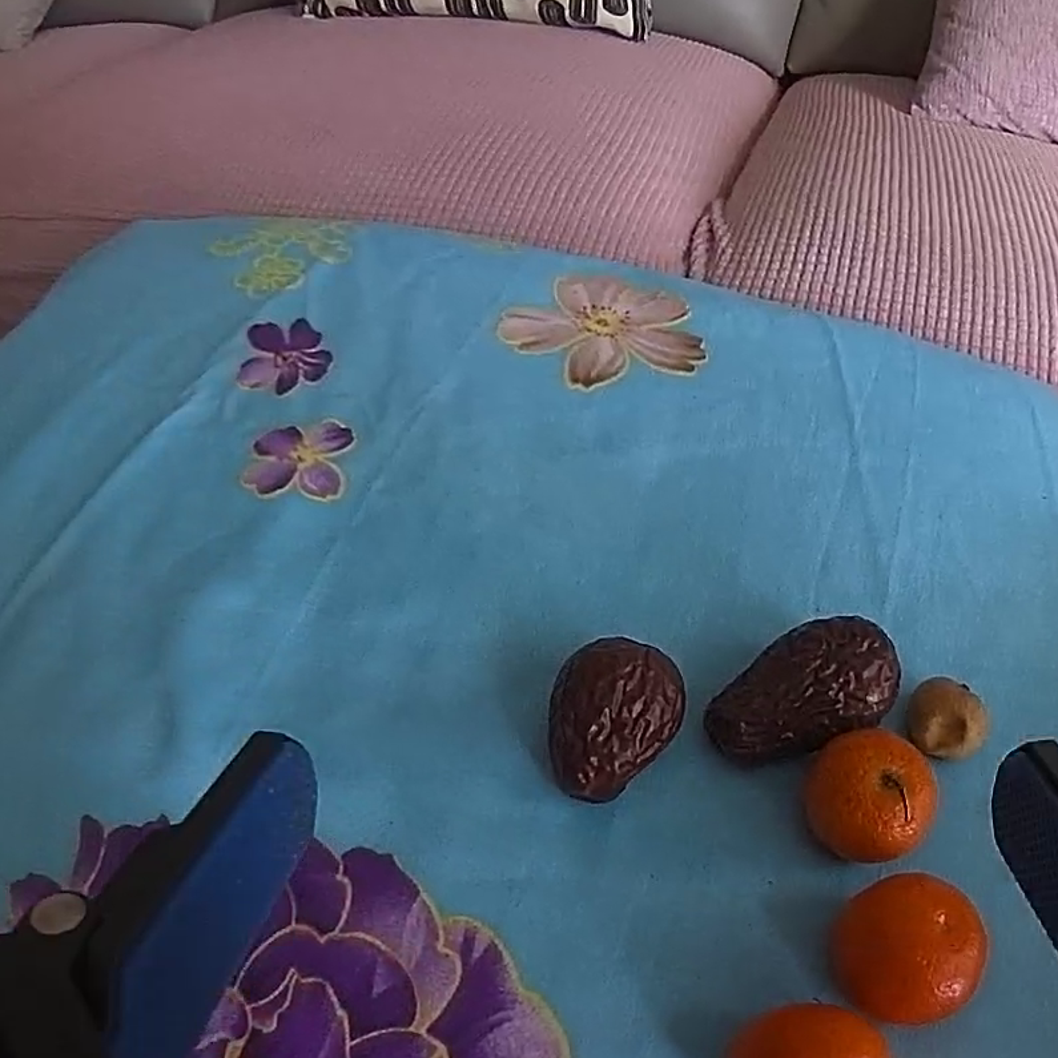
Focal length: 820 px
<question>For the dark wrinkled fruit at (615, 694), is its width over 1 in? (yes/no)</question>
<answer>yes</answer>
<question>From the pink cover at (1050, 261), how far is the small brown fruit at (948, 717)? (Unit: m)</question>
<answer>roughly 0.36 m</answer>
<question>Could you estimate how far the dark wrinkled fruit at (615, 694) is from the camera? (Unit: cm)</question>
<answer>roughly 20 cm</answer>
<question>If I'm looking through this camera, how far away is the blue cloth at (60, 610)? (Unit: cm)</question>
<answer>roughly 22 cm</answer>
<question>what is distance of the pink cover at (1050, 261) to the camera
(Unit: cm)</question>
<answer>roughly 45 cm</answer>
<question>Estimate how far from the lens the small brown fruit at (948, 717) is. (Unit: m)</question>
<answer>roughly 0.22 m</answer>
